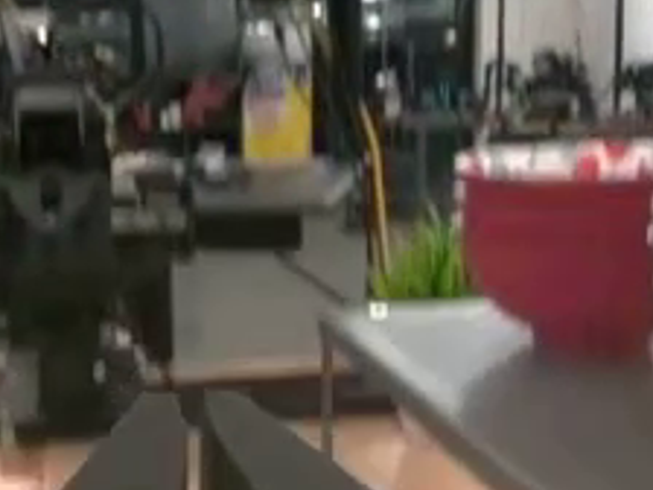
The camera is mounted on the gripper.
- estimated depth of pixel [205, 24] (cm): 131
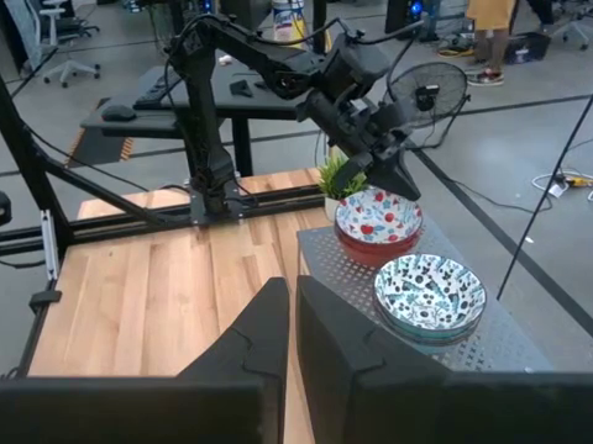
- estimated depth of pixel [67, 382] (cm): 3
